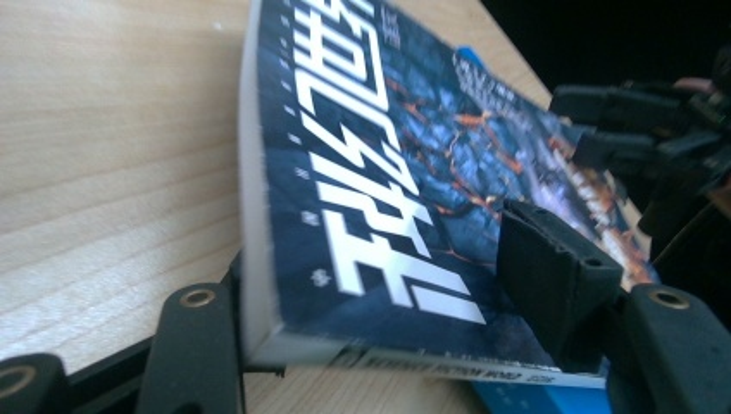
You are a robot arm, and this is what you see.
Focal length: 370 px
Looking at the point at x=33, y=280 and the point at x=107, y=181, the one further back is the point at x=107, y=181.
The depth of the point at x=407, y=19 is 8.0in.
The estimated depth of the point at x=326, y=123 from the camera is 4.1in.
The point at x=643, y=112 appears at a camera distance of 10.9in.
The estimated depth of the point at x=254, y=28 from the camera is 4.2in.
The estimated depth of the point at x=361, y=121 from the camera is 5.2in.
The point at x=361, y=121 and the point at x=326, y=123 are 1.1in apart.
